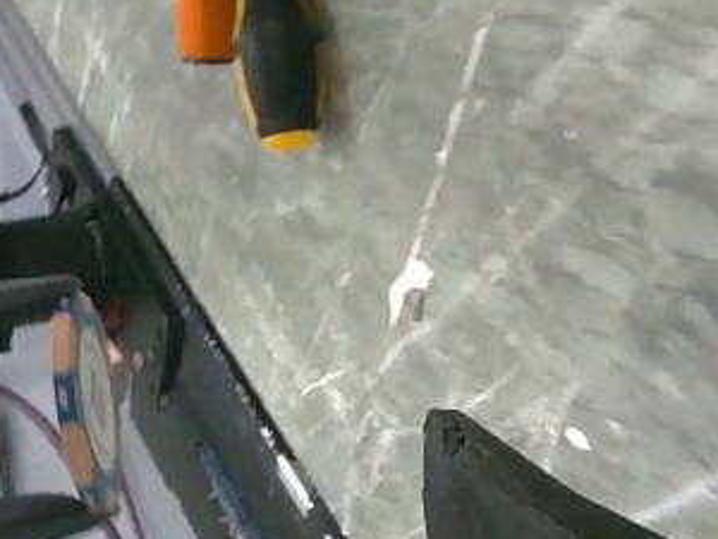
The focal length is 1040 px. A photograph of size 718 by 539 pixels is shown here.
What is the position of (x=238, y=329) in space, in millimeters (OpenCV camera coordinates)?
(-57, 28, 475)

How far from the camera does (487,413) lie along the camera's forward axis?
324mm

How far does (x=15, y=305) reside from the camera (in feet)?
0.578

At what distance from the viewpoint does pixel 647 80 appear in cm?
25.3

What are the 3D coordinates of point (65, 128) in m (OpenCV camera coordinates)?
(-0.187, -0.090, 0.644)

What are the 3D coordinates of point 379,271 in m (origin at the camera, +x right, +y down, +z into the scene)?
(0.006, 0.001, 0.363)

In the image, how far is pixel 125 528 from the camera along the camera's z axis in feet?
2.190

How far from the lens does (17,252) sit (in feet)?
1.813

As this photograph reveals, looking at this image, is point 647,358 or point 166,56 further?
point 166,56

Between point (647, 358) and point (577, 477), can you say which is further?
point (577, 477)

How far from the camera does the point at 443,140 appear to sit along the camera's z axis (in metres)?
0.322

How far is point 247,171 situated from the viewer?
44.2cm

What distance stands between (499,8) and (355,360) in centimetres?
14.8

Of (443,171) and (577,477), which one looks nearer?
(577,477)

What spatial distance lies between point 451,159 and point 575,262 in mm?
57

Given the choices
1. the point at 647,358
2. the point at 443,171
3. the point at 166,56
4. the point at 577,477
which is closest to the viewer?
the point at 647,358

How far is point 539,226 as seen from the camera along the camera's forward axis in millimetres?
291

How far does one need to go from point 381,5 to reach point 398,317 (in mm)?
103

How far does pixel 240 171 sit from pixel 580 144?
20.5 cm

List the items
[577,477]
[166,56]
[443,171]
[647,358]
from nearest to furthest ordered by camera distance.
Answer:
[647,358], [577,477], [443,171], [166,56]

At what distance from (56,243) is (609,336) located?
37.3cm

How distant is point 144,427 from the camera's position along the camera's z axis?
1.959 ft

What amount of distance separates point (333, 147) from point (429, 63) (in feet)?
0.218
